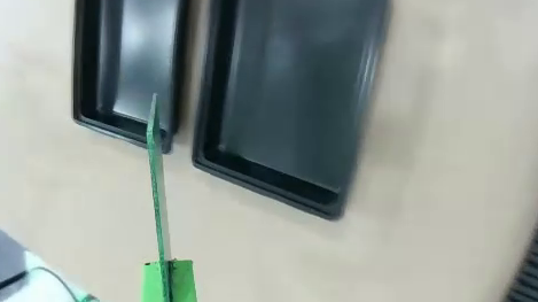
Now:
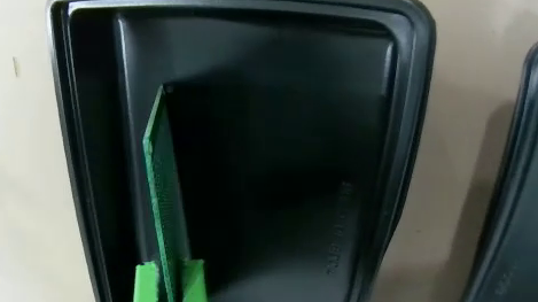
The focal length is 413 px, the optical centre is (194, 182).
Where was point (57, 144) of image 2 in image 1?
[69, 26]
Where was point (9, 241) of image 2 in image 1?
[22, 103]
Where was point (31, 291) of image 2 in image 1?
[27, 139]
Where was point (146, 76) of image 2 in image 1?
out of view
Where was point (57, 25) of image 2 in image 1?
out of view
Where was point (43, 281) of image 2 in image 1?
[38, 126]
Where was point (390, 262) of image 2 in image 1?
[197, 49]
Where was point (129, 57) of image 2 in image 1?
out of view
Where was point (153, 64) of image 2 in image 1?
out of view
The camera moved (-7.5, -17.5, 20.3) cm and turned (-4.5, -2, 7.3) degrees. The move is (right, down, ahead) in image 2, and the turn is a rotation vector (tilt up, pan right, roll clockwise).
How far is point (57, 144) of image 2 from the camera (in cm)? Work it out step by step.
In image 1: (69, 26)
Lens distortion: too large to triangulate
Estimated depth ≈ 23.2 cm
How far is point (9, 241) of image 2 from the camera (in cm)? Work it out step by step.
In image 1: (22, 103)
Lens distortion: too large to triangulate
Estimated depth ≈ 33.7 cm
